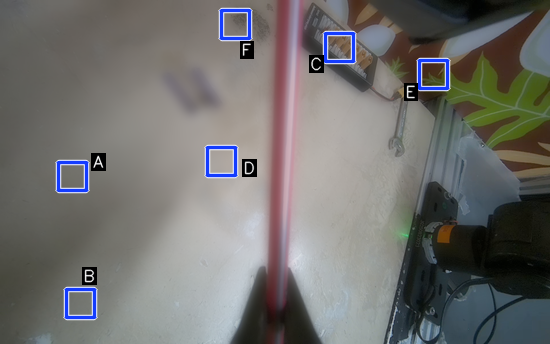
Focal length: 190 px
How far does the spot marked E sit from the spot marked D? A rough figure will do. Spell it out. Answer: forty-seven centimetres
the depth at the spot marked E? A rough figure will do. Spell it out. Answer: forty centimetres
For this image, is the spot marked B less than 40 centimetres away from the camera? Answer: yes
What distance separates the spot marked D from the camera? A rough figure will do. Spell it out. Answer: twenty-two centimetres
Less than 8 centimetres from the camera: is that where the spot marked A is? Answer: no
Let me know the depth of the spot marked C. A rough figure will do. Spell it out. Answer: thirty-one centimetres
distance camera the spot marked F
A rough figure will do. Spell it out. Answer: twenty-seven centimetres
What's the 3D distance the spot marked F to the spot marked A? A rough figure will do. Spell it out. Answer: twenty-five centimetres
